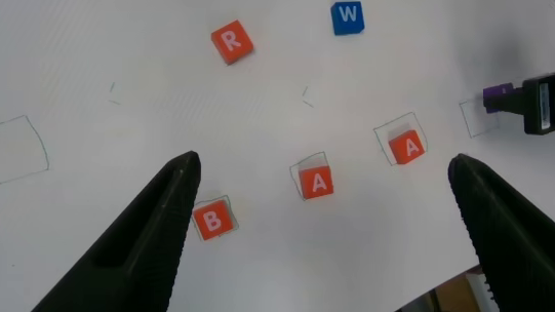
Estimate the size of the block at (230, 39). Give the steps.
Real size ≈ 3.2 cm
Endpoints: (223, 27), (241, 57)
Apparent size = √((241 − 223)² + (57 − 27)²) = 35 px
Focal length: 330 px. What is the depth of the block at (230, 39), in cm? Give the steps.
Distance from the camera = focal length × real size ÷ apparent size = 330 × 3.2 ÷ 35 = 30.2 cm
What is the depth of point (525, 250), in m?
0.083
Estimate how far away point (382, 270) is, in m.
0.379
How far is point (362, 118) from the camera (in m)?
0.370
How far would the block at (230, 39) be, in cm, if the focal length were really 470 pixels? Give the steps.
Distance from the camera = focal length × real size ÷ apparent size = 470 × 3.2 ÷ 35 = 43.0 cm
